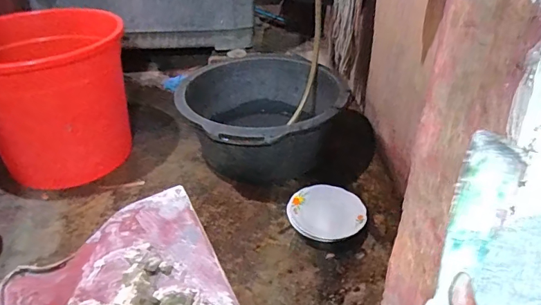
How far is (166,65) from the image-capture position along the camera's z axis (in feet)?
7.225

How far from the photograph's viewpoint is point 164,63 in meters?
2.201

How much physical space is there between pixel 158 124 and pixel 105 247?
1.491m

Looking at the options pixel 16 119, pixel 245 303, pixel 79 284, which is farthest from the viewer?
pixel 16 119

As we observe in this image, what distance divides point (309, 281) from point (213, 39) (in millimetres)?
1399

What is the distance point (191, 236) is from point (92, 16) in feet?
3.785

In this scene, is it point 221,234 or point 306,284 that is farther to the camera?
point 221,234

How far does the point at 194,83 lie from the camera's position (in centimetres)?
155.5

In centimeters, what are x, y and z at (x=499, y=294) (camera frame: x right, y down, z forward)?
(19.7, 12.3, 36.9)

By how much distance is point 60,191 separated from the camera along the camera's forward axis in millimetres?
1352

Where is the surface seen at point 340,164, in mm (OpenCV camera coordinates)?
(221, 39, 1352)

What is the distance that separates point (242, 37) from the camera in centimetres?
208.4

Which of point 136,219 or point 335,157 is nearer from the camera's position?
point 136,219

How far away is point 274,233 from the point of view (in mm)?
1191

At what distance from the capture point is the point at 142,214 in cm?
33.8

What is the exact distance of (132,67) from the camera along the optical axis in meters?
2.170

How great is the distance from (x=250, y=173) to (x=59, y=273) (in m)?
1.061

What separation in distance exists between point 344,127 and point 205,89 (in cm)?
54.5

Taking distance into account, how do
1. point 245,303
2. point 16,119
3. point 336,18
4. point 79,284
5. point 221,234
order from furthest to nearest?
point 336,18 > point 16,119 > point 221,234 > point 245,303 > point 79,284

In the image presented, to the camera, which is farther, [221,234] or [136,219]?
[221,234]

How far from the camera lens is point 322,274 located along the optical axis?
1071 millimetres

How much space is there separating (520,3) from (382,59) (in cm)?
127.9

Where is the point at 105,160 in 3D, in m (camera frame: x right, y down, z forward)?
(-0.547, 0.028, 1.438)
